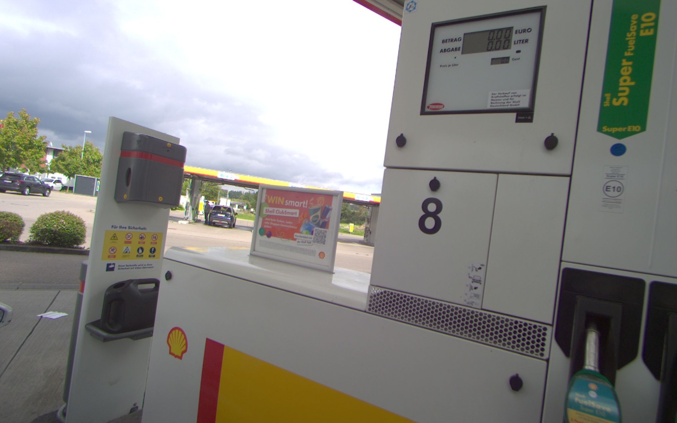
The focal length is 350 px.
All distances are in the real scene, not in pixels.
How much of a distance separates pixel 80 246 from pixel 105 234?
5.56 m

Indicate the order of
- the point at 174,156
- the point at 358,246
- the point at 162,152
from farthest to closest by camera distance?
1. the point at 358,246
2. the point at 174,156
3. the point at 162,152

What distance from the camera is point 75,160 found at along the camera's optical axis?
44.4 metres

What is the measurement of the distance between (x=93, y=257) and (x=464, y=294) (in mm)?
9652

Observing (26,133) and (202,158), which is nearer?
(202,158)

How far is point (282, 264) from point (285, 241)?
9.47 meters

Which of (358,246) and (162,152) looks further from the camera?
(358,246)

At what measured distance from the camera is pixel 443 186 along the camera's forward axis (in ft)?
104

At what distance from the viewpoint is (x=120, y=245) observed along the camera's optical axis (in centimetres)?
1125

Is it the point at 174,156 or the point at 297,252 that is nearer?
the point at 174,156

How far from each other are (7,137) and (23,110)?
331cm

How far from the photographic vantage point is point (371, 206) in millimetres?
30647

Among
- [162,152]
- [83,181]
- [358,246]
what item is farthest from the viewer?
[83,181]

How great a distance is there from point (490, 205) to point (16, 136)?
45.1 m

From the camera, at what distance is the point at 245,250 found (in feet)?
47.8

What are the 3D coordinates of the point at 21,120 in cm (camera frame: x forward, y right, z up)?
(3304, -3023, 919)

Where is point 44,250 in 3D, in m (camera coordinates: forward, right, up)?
(7.62, -6.46, -0.63)

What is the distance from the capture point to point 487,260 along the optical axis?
1078 inches

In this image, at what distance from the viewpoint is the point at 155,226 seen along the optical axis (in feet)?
7.10

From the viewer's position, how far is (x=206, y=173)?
23.3 metres

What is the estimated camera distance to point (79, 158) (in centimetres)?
4559

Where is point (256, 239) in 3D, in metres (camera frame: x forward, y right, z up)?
(19.63, -4.74, -1.02)

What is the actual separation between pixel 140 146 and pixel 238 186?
2577cm
